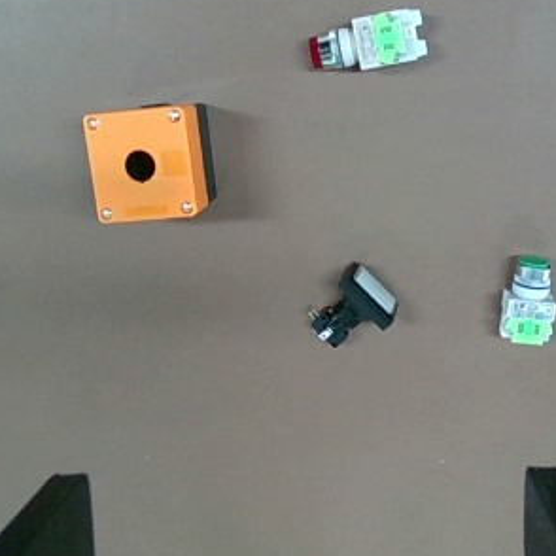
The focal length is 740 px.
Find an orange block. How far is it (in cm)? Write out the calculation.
Location: (150, 152)
Edges: (144, 109), (156, 218)
Apparent span = √((156 - 144)² + (218 - 109)²) = 110 px
True span ≈ 7.6 cm
Distance from the camera = focal length · true span / apparent span = 740 · 7.6 / 110 = 51.1 cm
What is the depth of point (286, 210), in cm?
57.3
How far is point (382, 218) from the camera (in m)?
0.572
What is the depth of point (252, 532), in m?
0.631
